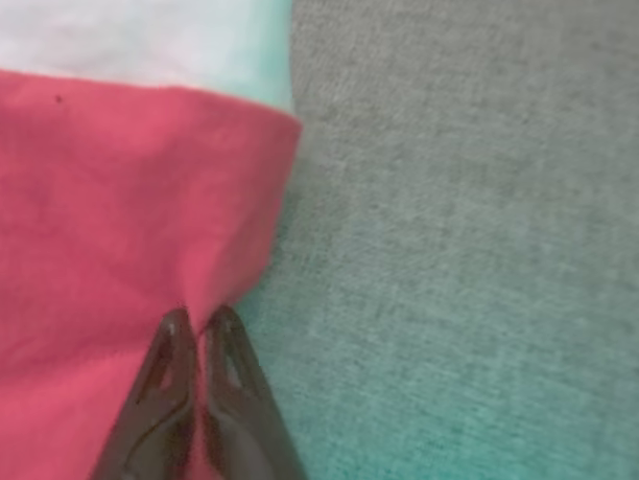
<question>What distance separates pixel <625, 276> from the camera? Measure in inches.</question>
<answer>4.2 inches</answer>
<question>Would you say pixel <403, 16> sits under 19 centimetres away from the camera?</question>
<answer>yep</answer>
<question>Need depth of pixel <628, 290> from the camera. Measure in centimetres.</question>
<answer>10.5 centimetres</answer>
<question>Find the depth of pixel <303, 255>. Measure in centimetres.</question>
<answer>10.7 centimetres</answer>
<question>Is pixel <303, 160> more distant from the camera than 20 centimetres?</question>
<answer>nope</answer>
